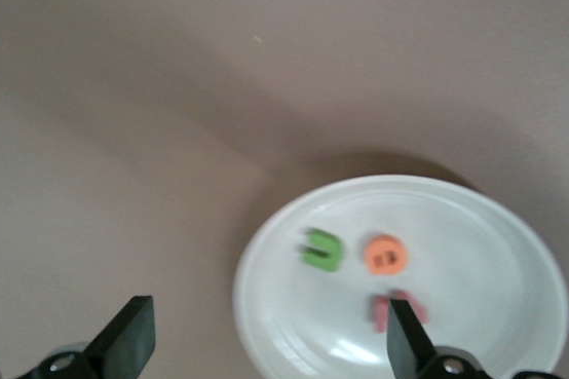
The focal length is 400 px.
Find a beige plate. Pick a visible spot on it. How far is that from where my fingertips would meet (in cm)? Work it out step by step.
Where the fingertips would meet: pixel (274, 307), depth ≈ 16.4 cm
Beige plate: pixel (503, 254), depth ≈ 23.3 cm
Ahead = object depth − fingertip depth = 23.3 − 16.4 = 6.9 cm
Right of the fingertips ≈ 13.1 cm
Down from the fingertips ≈ -0.6 cm
Distance = √(ahead² + right² + down²) = √(6.9² + 13.1² + (-0.6)²) = 14.8 cm
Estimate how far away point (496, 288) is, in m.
0.245
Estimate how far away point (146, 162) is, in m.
0.265
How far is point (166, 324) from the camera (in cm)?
31.2
